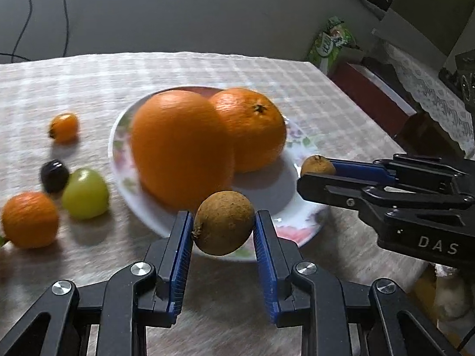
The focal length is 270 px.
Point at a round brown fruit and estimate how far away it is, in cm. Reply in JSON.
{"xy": [224, 222], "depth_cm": 10.8}
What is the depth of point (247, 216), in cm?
11.3
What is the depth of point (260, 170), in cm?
23.4
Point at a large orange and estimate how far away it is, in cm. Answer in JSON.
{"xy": [181, 150], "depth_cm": 14.6}
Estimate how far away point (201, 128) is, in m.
0.15
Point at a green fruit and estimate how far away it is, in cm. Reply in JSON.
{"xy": [85, 194], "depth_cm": 15.3}
